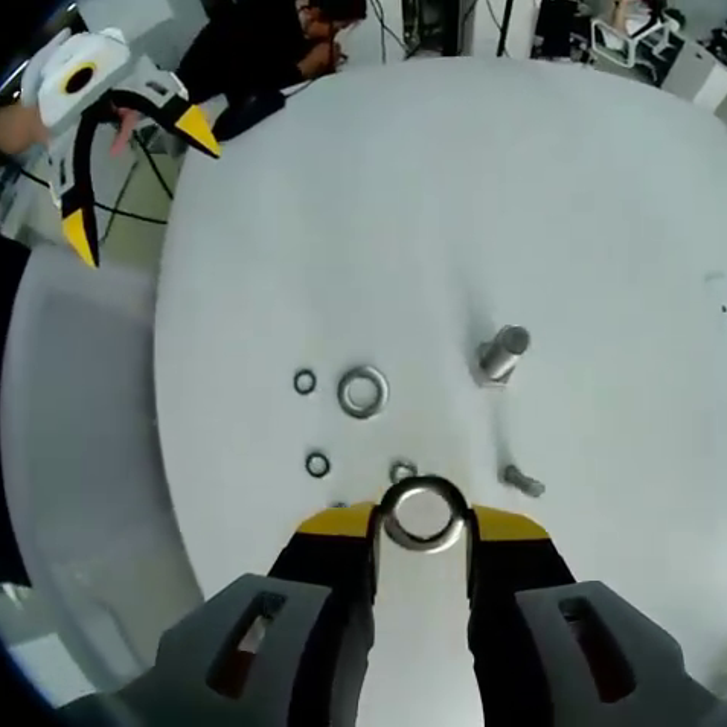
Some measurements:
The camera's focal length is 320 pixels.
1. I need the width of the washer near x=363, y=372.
3.5 centimetres.
